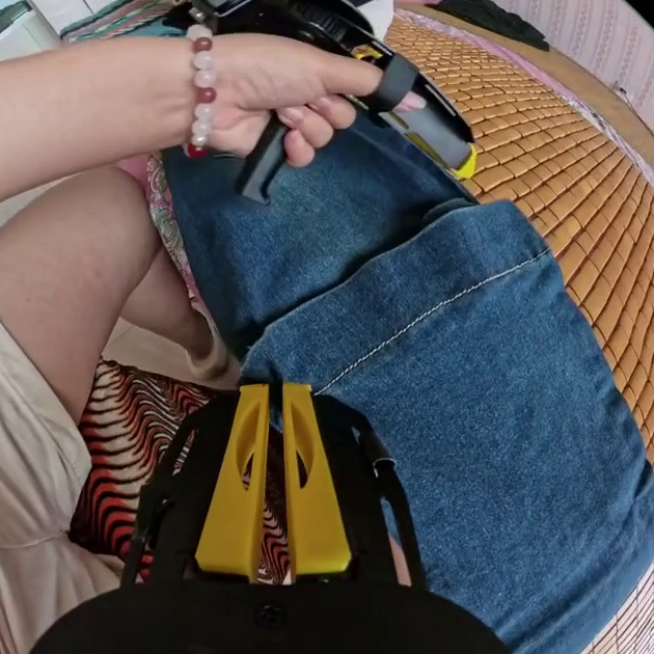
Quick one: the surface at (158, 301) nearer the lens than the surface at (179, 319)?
Yes
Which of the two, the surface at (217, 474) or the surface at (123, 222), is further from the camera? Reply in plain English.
The more distant is the surface at (123, 222).
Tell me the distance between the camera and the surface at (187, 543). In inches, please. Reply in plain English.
It's about 1.9 in away.
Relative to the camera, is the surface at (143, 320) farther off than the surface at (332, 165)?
Yes
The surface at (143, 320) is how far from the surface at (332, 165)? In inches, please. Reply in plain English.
About 16.0 in apart.
